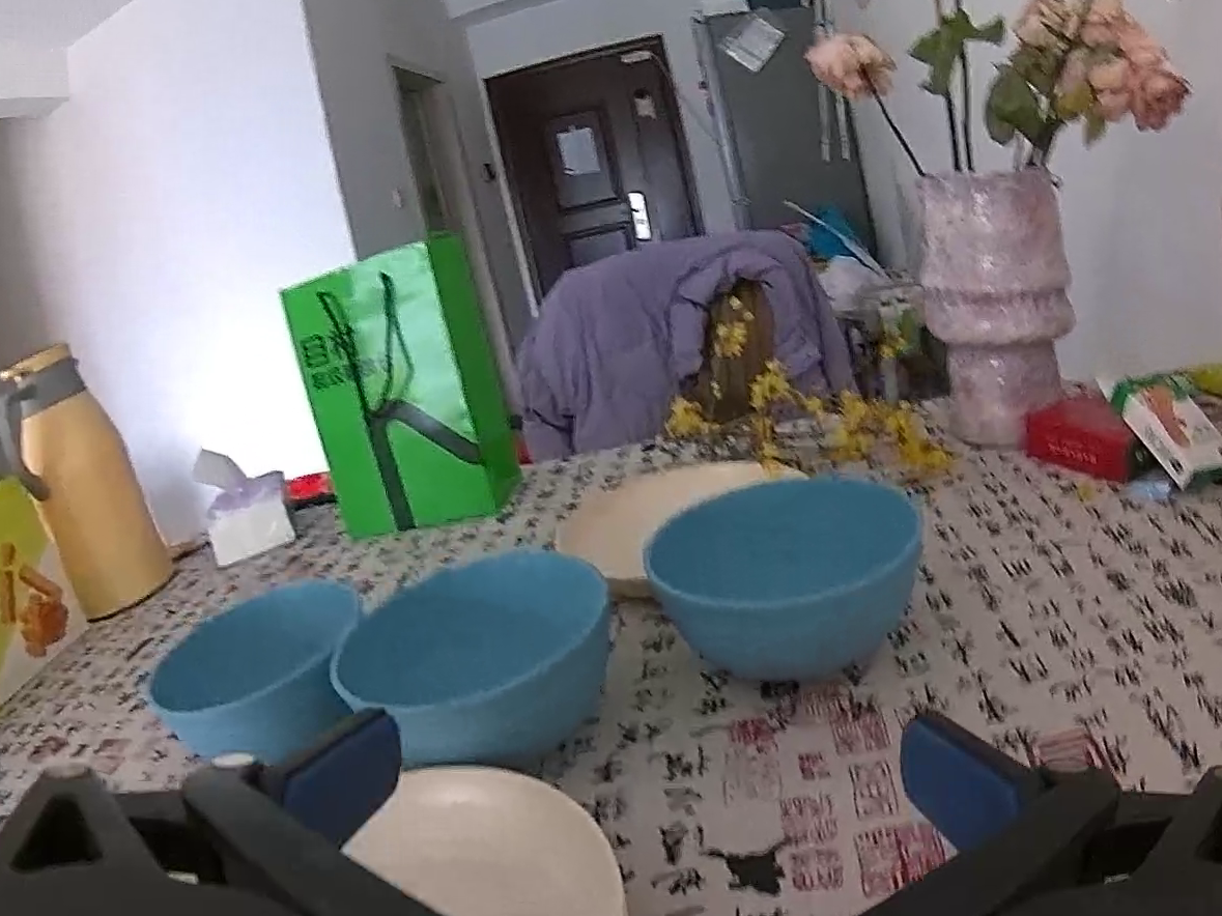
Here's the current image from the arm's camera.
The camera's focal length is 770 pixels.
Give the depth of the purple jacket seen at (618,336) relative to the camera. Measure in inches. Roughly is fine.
53 in
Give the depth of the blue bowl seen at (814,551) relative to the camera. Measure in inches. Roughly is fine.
18 in
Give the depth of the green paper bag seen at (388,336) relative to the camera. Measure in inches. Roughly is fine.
28 in
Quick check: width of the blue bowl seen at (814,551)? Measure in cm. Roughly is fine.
13 cm
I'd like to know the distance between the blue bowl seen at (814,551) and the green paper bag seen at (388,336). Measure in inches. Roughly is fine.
19 in
